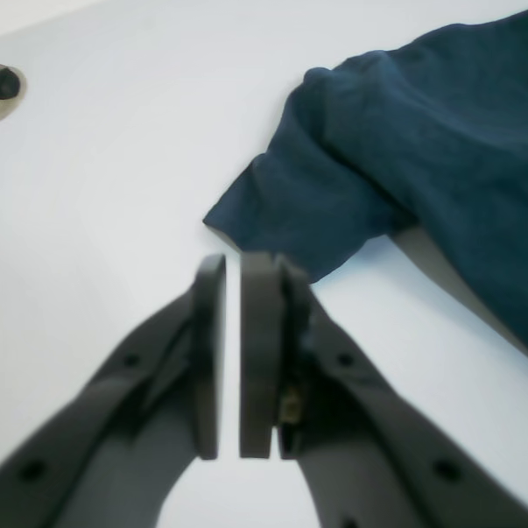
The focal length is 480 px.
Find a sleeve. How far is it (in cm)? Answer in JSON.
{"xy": [300, 209], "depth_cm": 29.1}
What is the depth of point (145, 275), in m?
0.323
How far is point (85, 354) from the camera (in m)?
0.309
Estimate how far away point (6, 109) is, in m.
0.408
